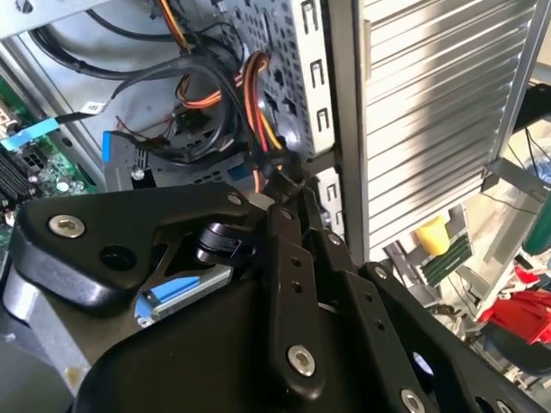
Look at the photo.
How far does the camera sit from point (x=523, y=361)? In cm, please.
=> I'd estimate 263.5cm.
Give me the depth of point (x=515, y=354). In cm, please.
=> The camera is 269.5cm from point (x=515, y=354).
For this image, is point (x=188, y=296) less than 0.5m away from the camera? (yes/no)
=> Yes
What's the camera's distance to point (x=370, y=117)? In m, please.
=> Around 0.402m.
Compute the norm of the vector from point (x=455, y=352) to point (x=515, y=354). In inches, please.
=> It's about 134.3in.
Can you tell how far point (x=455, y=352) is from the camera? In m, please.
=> Around 0.090m.
